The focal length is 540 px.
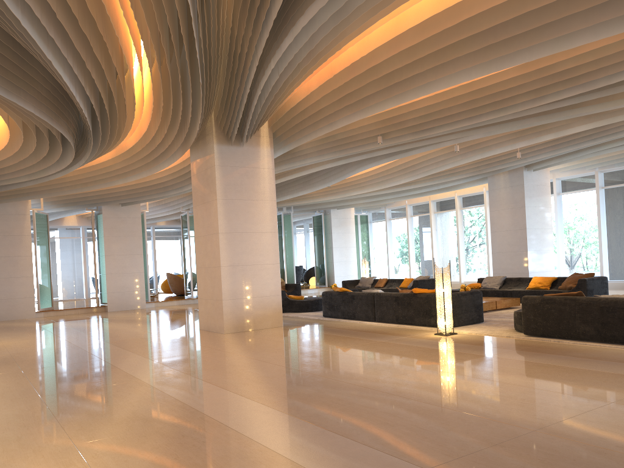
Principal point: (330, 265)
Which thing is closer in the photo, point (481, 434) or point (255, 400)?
point (481, 434)

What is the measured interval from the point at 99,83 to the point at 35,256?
1180 centimetres

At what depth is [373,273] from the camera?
25107 millimetres

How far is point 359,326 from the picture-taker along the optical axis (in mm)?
10062

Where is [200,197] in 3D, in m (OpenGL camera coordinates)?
(-2.56, 1.34, -10.65)

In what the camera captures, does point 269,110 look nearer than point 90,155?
Yes

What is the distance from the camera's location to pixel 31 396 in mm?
5545

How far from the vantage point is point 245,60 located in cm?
678

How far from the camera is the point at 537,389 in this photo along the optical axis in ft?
15.5

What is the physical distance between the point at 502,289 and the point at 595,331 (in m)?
6.55

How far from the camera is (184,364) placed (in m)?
6.94

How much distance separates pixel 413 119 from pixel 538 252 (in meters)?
7.47

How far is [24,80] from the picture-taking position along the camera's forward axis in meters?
6.92

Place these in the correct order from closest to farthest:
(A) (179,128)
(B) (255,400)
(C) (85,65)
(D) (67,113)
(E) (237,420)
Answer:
(E) (237,420)
(B) (255,400)
(C) (85,65)
(D) (67,113)
(A) (179,128)

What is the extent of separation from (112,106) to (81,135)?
2.82 feet

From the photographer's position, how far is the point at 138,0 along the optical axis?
616 centimetres

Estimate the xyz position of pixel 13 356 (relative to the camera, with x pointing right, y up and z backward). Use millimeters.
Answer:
(-5038, -1446, -8589)

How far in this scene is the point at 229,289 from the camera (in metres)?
10.1

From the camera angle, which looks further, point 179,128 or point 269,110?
point 179,128

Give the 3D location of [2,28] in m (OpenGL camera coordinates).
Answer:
(-3.74, 2.70, -6.16)

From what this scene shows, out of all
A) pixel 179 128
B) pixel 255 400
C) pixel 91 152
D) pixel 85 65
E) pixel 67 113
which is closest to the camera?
pixel 255 400

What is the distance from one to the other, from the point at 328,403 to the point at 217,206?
6.18m

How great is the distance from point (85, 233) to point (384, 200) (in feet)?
45.2
